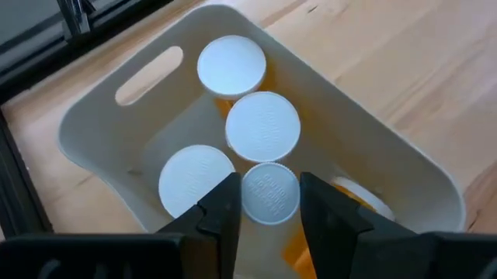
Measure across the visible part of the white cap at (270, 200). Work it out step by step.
True span ≈ 2.5 cm
Endpoints: (270, 163), (270, 225)
Span in pixels = 225 - 163 = 62 px
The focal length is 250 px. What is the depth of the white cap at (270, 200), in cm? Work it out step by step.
Depth = focal length · true span / span in pixels = 250 · 2.5 / 62 = 10.1 cm
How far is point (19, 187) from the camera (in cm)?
21.2
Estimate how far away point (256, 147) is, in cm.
13.2
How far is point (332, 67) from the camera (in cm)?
24.7
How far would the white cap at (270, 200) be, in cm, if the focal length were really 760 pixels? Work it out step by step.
Depth = focal length · true span / span in pixels = 760 · 2.5 / 62 = 30.6 cm
